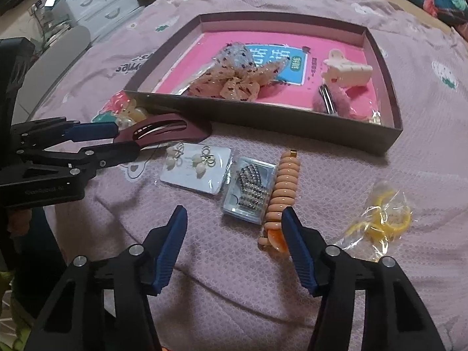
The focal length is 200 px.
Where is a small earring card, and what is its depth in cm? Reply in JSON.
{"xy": [183, 175], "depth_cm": 17.3}
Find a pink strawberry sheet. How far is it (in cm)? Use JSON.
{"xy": [235, 307], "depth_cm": 11.9}
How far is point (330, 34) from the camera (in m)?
0.259
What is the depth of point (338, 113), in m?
0.161
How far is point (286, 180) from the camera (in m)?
0.147
